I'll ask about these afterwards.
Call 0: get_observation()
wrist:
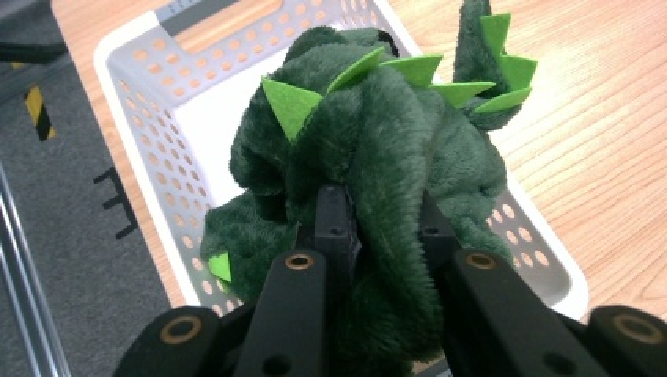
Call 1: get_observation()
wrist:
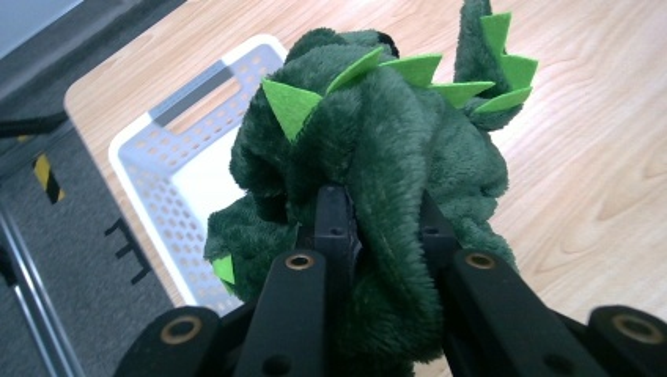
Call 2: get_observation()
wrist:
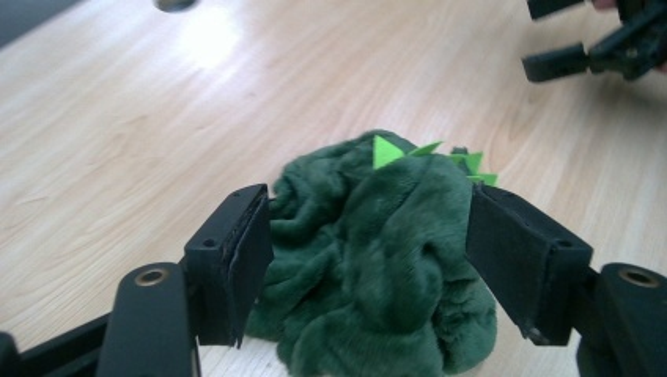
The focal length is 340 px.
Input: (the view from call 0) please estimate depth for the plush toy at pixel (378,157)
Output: approx. 0.081 meters
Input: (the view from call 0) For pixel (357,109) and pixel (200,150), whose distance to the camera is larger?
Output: pixel (200,150)
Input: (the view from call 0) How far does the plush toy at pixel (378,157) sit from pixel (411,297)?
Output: approx. 0.032 meters
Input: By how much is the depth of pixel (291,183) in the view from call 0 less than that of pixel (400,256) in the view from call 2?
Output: 0.045 meters
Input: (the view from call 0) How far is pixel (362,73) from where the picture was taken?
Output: approx. 0.091 meters
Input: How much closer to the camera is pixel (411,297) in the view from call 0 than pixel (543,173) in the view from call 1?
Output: 0.235 meters
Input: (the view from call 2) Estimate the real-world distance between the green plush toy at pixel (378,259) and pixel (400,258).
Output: approx. 0.012 meters
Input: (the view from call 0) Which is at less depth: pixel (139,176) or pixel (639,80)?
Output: pixel (139,176)
